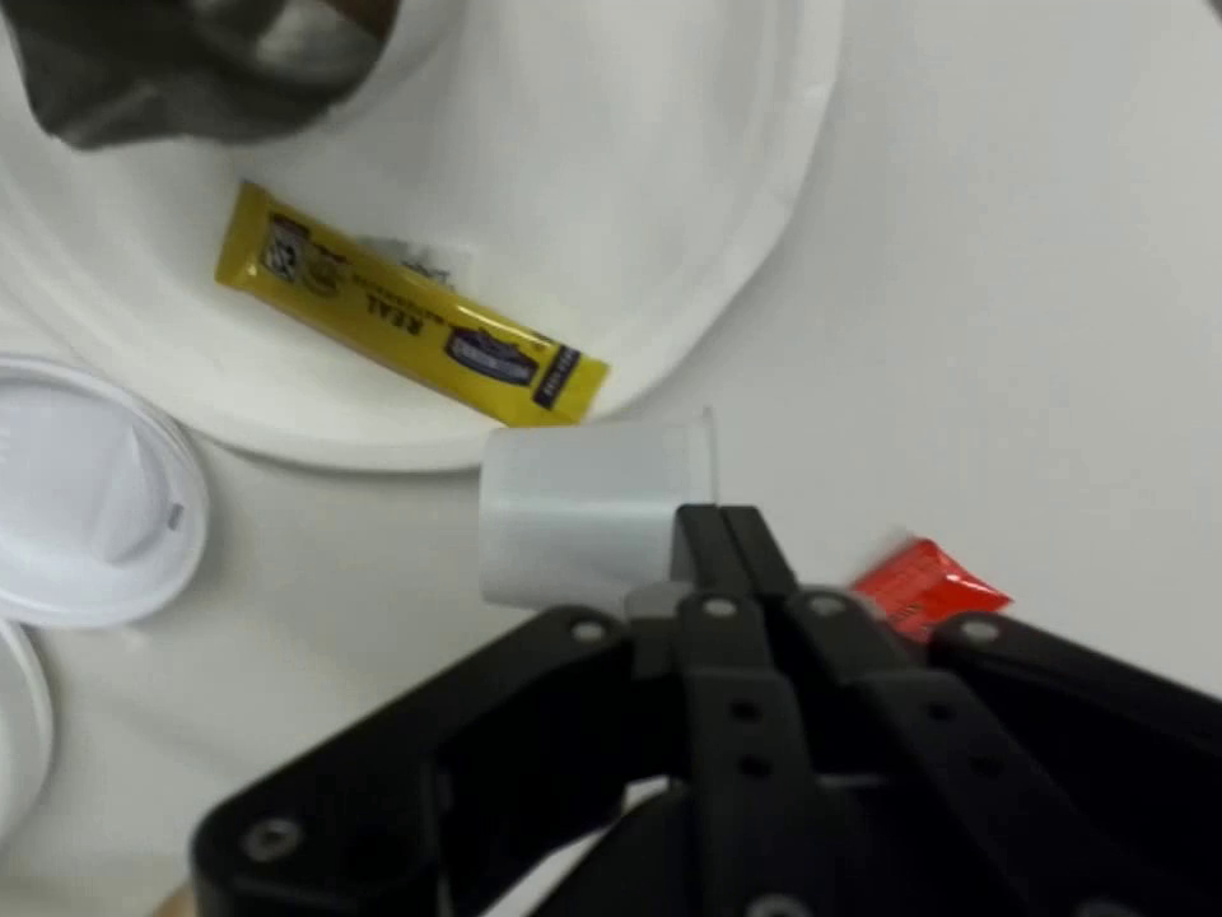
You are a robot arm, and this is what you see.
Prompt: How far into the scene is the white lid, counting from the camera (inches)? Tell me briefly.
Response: From the viewpoint of this photo, the white lid is 11.1 in away.

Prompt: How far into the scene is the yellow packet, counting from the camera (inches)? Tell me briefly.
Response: From the viewpoint of this photo, the yellow packet is 10.0 in away.

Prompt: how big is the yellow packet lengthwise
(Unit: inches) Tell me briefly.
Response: The estimate for the length of the yellow packet is 4.3 in.

